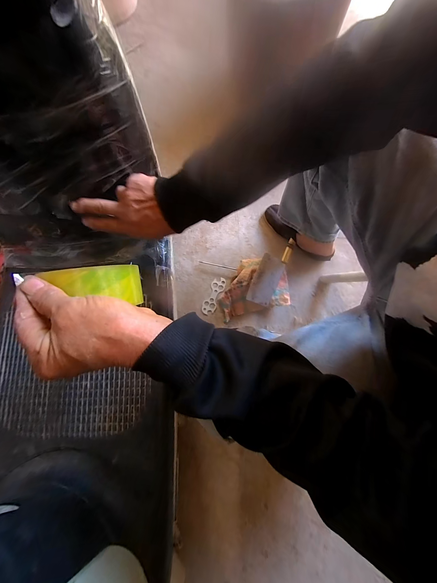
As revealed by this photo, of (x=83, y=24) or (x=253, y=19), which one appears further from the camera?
(x=253, y=19)

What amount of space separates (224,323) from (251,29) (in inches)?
34.27

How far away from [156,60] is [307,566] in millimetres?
1785

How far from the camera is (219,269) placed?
70.9cm

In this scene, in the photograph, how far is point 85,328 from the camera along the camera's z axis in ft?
0.521

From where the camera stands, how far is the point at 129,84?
25.4 cm

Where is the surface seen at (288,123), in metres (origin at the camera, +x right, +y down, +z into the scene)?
(0.078, -0.188, 0.246)

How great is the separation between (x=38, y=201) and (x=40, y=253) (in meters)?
0.125

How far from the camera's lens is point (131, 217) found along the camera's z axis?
0.294 meters

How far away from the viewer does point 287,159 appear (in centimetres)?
27.5

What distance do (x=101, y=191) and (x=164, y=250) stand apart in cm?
13.1

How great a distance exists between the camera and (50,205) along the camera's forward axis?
12.33 inches

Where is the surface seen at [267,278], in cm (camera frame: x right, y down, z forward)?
(14.6, -3.8, 64.8)

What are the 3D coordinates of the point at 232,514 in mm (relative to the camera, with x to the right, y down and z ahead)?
(37, 607, 597)

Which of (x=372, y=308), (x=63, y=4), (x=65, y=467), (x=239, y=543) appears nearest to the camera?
(x=63, y=4)

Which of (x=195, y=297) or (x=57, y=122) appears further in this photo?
(x=195, y=297)

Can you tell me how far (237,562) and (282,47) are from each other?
1.430 meters

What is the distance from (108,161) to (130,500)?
0.481m

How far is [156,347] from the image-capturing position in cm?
17.0

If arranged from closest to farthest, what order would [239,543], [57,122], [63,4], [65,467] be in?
[63,4]
[57,122]
[65,467]
[239,543]

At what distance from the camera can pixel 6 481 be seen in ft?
1.115

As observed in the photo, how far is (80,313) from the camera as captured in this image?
0.161 metres

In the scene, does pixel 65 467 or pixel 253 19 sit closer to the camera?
pixel 65 467
